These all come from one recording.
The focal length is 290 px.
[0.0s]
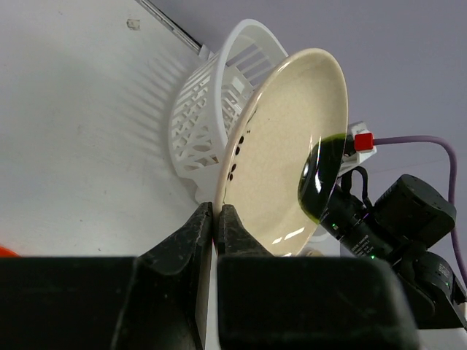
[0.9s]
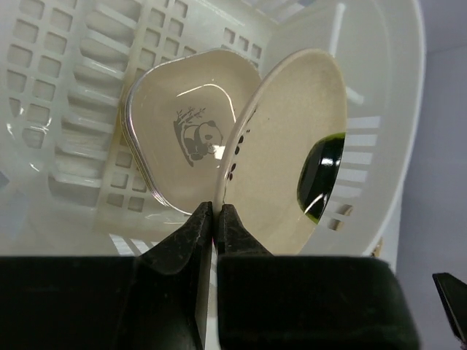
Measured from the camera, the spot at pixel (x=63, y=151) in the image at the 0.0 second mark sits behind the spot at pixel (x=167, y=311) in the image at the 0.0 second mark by 12.8 inches.
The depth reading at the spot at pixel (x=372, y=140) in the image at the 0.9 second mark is 12.9 inches.
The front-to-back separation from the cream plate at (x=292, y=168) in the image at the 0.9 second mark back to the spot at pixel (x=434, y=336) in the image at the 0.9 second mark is 16.3 inches.
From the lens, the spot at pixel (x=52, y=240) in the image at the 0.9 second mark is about 10.5 inches away.
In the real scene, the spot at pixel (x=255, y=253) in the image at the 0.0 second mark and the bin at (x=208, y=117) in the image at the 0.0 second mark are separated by 13.0 inches, point to point.
